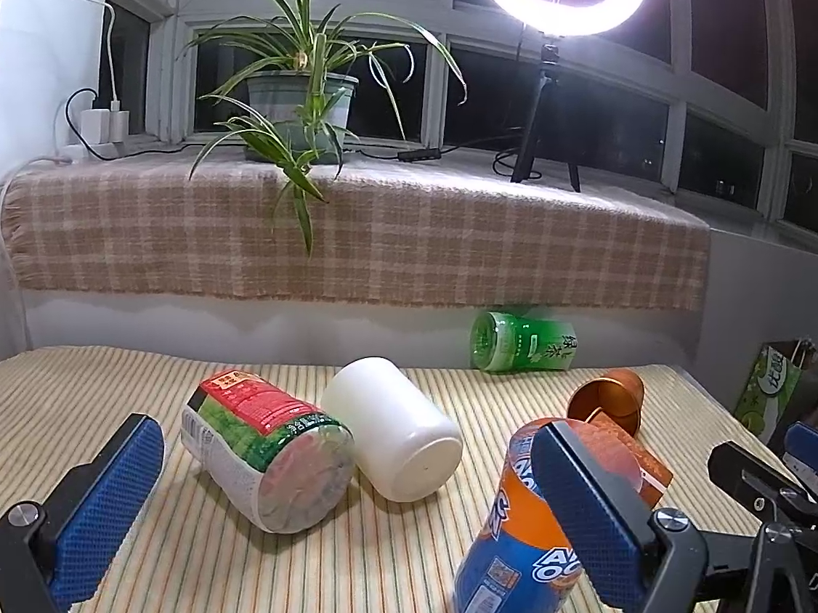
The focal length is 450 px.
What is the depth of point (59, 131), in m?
0.535
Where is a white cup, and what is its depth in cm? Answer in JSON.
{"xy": [407, 444], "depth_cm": 26.4}
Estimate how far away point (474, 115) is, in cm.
112.2
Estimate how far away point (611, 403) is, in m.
0.337
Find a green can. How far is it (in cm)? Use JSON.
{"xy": [505, 342], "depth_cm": 44.3}
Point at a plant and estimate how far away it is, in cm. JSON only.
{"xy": [290, 41], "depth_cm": 49.9}
